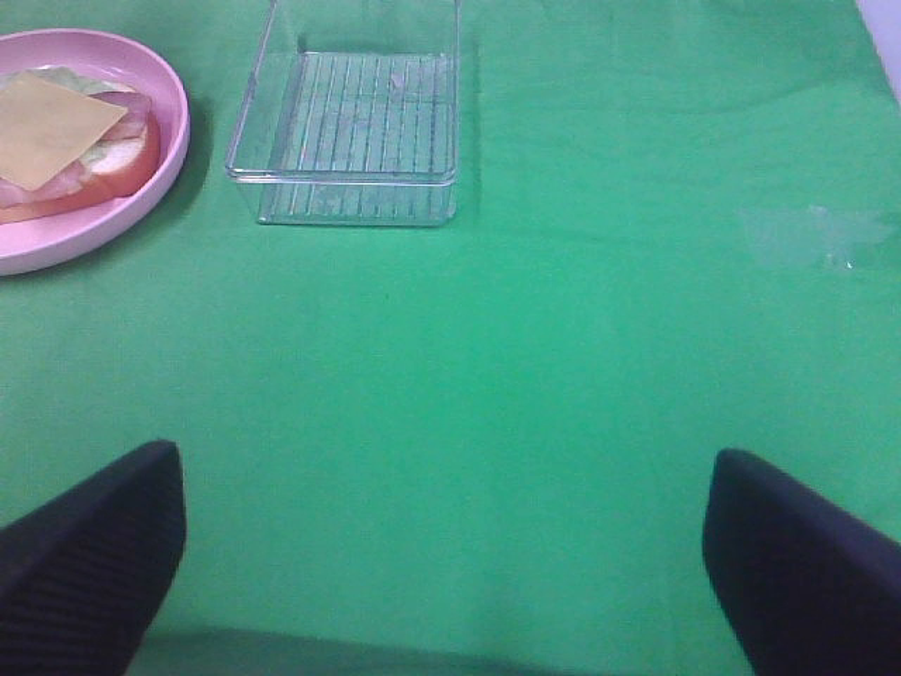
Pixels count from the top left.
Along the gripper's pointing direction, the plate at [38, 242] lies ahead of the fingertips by 30.5 centimeters.
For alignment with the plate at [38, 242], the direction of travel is left.
